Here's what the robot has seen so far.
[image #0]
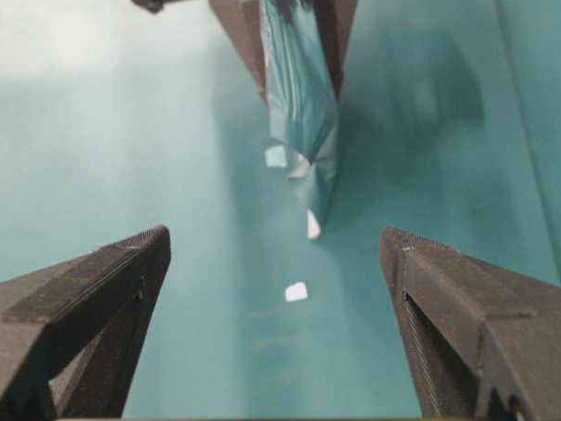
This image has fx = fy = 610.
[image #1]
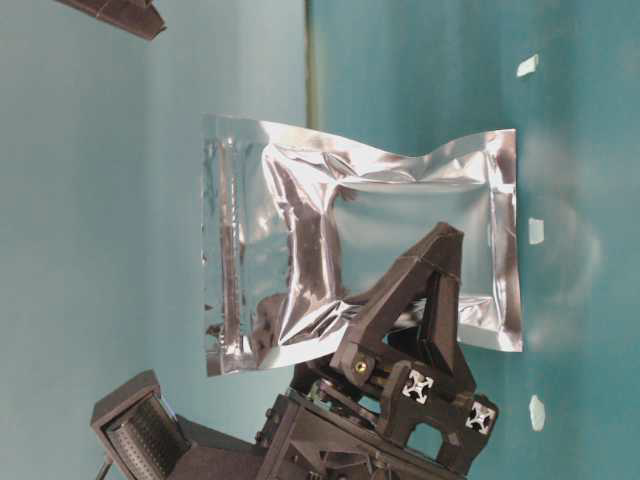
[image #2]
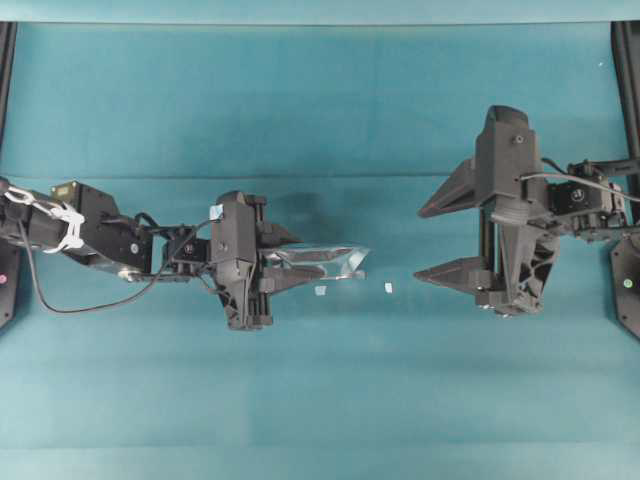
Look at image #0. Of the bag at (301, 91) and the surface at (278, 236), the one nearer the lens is the bag at (301, 91).
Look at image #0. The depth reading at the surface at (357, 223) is 36.1 cm.
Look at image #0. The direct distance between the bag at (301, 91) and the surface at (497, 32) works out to 22.9 cm.
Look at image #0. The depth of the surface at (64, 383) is 11.9 cm.
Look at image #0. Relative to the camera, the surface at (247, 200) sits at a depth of 37.0 cm.
